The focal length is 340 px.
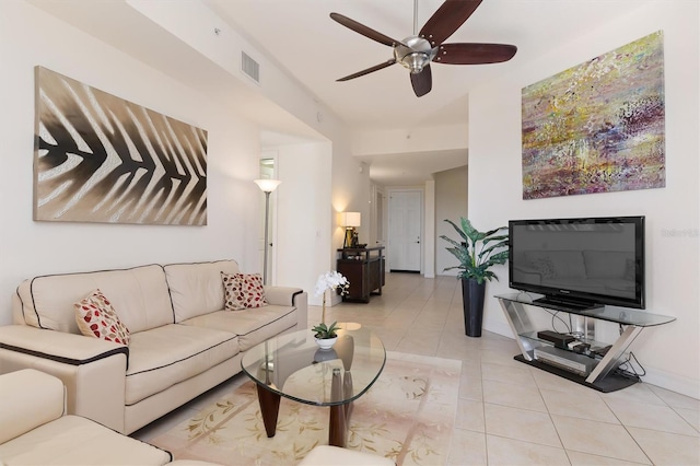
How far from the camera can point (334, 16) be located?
206 cm

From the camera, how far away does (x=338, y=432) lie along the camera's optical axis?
5.27ft

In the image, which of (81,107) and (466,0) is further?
(81,107)

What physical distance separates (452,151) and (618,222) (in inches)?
134

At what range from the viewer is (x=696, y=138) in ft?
7.70

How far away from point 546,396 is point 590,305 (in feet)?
2.76

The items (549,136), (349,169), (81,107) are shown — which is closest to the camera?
(81,107)

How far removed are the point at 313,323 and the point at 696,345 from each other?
3437 millimetres

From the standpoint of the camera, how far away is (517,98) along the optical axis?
3.59 meters

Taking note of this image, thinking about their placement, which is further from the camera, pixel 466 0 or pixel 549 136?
pixel 549 136

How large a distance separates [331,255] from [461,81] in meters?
2.95

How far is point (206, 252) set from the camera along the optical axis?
3.51 metres

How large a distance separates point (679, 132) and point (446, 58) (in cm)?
173

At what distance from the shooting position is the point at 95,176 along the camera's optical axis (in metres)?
2.43

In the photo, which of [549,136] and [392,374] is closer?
[392,374]

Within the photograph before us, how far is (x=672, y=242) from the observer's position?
2.48 meters

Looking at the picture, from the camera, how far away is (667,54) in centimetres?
251

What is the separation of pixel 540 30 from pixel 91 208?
3.83 metres

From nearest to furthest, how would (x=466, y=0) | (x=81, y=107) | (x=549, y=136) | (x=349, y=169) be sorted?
(x=466, y=0) < (x=81, y=107) < (x=549, y=136) < (x=349, y=169)

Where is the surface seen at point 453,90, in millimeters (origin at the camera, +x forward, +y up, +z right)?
(4129, 1726, 1250)

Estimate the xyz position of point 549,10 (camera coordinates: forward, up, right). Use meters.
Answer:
(2.67, 1.74, 1.56)

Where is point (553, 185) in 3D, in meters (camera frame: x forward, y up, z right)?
(3.23, 0.45, 1.93)

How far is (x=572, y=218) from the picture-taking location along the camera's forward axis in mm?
2965
